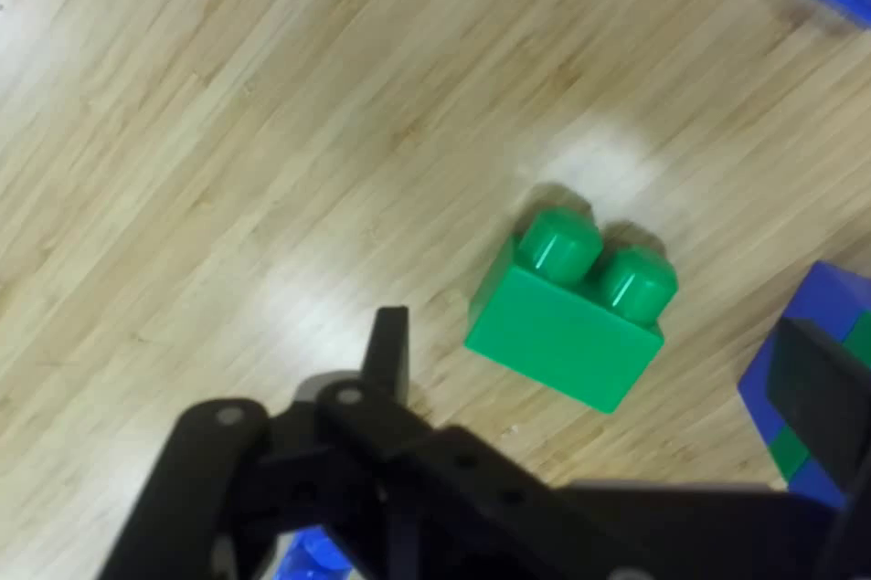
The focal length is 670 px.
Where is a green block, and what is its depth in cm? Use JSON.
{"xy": [566, 309], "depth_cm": 23.4}
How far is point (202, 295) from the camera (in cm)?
28.1
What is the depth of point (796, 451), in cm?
23.6
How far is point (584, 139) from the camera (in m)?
0.247
